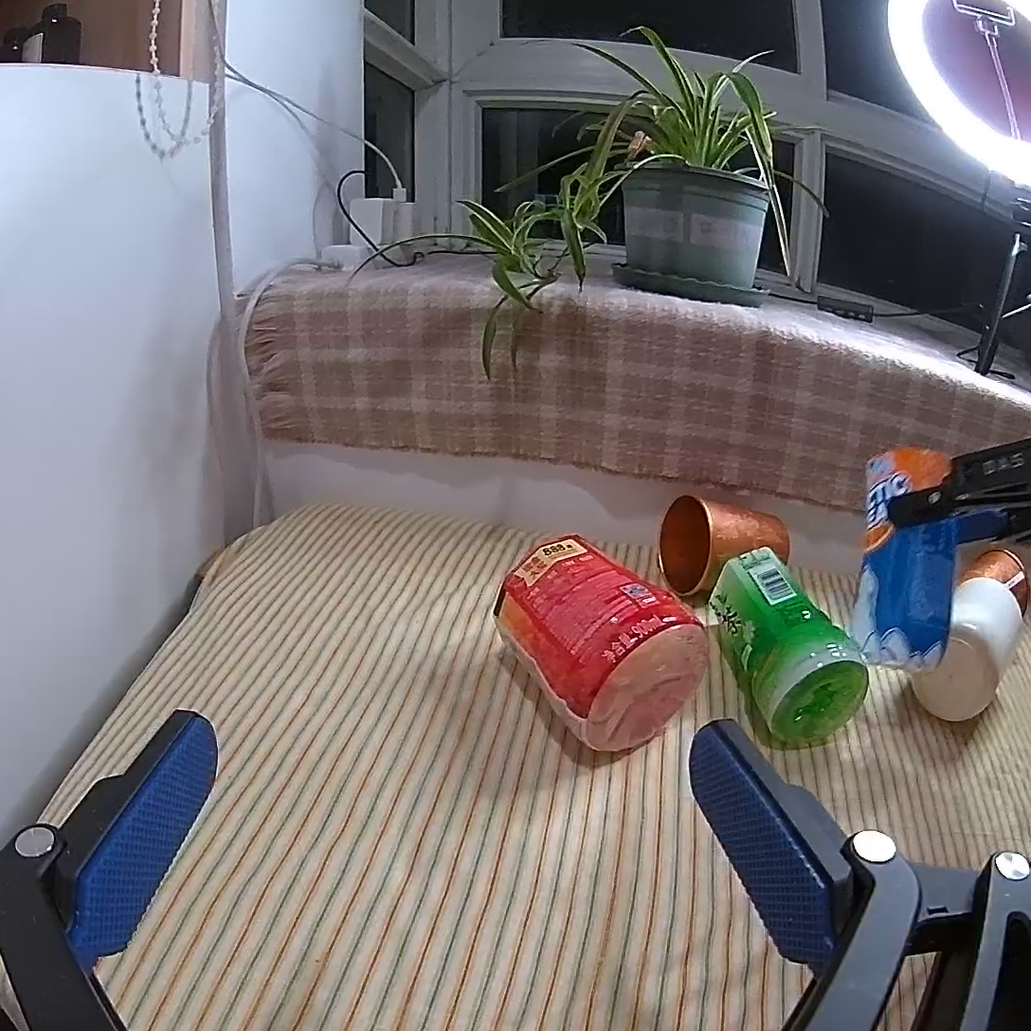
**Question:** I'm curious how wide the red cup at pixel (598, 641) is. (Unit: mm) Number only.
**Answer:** 77

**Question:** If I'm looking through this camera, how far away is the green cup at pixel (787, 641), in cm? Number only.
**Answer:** 27.7

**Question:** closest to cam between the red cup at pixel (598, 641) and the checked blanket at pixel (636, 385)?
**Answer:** red cup

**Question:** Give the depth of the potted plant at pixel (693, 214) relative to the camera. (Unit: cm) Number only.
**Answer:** 40.1

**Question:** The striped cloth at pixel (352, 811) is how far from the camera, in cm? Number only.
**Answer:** 26.2

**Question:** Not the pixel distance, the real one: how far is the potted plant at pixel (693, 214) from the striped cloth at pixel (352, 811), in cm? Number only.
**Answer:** 50.5

